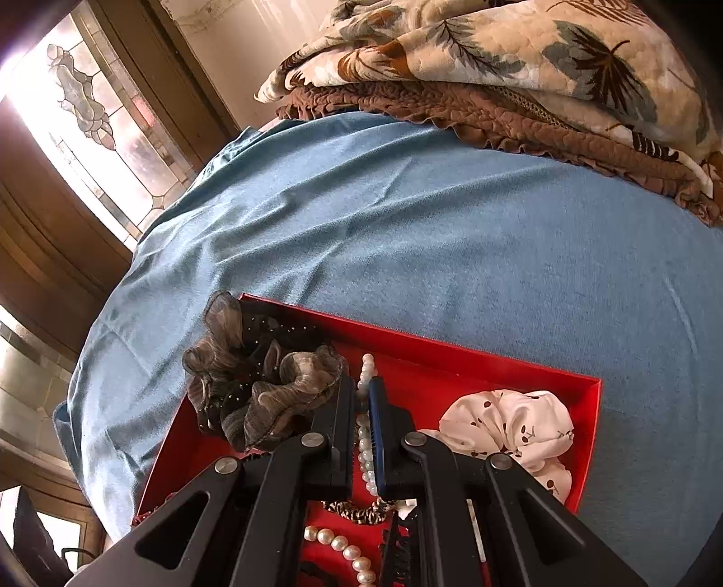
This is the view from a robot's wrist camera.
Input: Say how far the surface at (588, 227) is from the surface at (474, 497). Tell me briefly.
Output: The distance is about 24.4 cm.
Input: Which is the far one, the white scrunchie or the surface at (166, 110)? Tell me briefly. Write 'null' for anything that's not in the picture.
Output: The surface at (166, 110) is more distant.
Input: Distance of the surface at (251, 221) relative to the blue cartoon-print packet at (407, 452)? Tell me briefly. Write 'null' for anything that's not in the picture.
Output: null
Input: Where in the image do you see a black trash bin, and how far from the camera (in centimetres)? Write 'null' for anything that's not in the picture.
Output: null
